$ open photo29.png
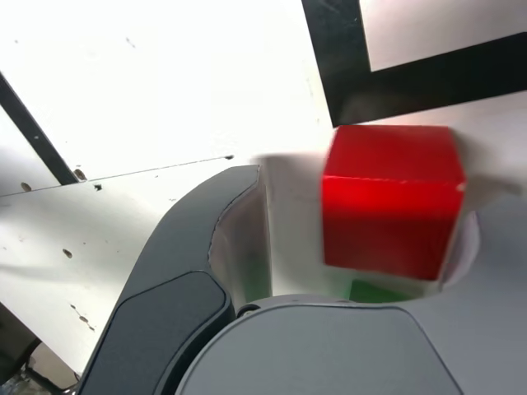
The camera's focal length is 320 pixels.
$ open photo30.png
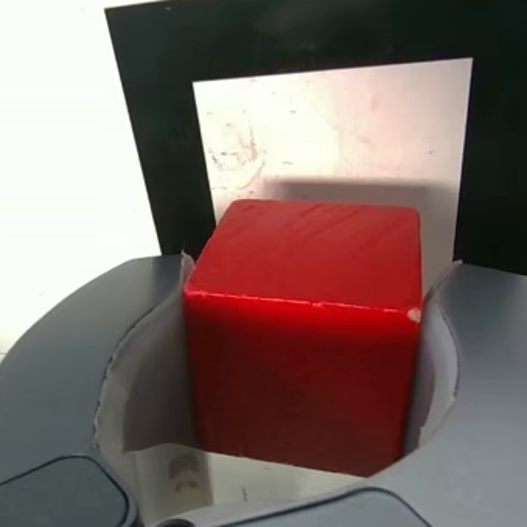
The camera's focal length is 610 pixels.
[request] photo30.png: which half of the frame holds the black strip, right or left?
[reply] right
